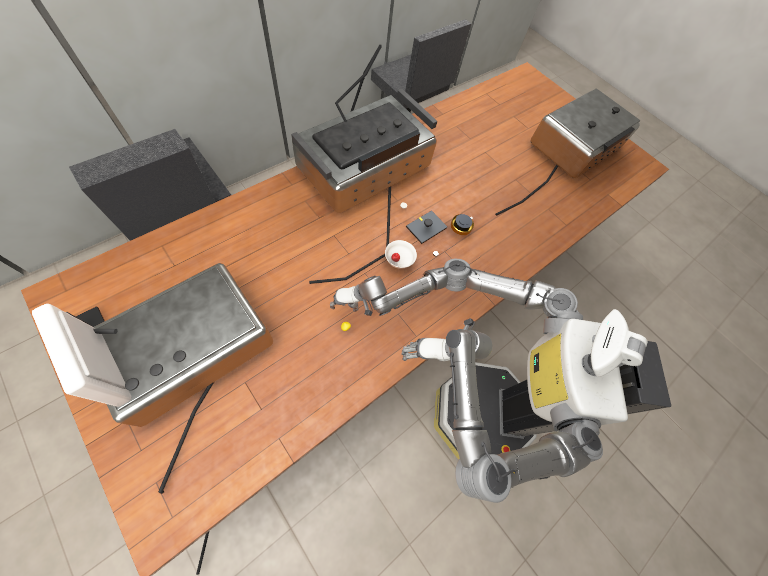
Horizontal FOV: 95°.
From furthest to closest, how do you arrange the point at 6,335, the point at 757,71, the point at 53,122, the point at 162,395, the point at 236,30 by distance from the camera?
1. the point at 757,71
2. the point at 6,335
3. the point at 236,30
4. the point at 53,122
5. the point at 162,395

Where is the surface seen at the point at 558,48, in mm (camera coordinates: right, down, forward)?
(2076, -2849, 4195)

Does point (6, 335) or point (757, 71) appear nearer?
point (6, 335)

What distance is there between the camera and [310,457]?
6.604 ft

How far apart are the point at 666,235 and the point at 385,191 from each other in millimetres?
2685

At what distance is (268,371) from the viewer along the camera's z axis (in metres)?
1.44

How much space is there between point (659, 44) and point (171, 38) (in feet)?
14.08

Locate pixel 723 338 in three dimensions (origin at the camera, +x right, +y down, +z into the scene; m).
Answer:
(2.553, 0.380, 2.652)

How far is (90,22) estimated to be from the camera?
5.253 feet

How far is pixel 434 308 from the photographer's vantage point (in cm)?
164.6

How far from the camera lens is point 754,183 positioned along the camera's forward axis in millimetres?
3443

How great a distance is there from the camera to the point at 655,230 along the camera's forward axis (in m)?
3.06

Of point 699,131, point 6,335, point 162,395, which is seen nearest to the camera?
point 162,395

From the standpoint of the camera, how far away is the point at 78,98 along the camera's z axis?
178.3 cm

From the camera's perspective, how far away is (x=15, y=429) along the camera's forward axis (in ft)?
6.31

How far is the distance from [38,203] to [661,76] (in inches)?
209.51

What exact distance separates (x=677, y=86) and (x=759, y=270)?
1.96 metres

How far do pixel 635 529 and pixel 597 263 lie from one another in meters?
1.80

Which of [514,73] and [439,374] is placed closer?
[439,374]

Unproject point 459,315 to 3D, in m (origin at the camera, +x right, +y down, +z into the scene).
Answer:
(0.352, 0.128, 1.644)

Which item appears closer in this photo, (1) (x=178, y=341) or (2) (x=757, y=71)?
(1) (x=178, y=341)

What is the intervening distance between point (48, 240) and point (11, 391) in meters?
0.92

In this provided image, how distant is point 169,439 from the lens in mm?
1298
